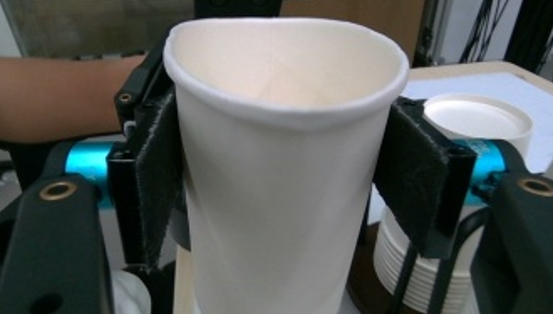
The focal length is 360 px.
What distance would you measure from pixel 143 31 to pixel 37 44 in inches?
20.93

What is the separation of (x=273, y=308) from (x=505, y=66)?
713 millimetres

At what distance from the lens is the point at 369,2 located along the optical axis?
178.1cm

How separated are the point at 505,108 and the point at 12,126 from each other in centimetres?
40.3

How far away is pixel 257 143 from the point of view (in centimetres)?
7.4

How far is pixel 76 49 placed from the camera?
176.8 centimetres

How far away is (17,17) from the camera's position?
1626 millimetres

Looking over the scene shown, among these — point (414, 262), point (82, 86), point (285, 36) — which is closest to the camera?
point (285, 36)

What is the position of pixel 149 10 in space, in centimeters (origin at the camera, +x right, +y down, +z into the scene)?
(-64.1, -73.8, 176.0)

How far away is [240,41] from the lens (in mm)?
117

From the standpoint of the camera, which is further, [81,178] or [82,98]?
[82,98]

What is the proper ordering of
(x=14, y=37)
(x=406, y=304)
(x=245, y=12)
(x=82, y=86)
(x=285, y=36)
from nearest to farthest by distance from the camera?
(x=285, y=36), (x=245, y=12), (x=406, y=304), (x=82, y=86), (x=14, y=37)

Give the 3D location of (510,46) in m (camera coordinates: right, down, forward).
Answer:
(0.832, -0.397, 1.352)

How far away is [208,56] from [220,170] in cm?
4.5

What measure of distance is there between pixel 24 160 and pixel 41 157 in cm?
1.9

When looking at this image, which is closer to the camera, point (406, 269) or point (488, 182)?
point (488, 182)

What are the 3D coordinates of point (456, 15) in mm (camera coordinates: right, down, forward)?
(893, -704, 1858)

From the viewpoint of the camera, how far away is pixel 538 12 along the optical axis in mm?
1259

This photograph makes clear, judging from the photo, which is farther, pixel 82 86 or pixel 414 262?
pixel 82 86

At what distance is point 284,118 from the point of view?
0.228ft

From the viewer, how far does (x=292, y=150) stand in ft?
0.243

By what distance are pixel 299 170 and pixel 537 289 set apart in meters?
0.043

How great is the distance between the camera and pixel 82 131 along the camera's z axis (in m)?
0.349
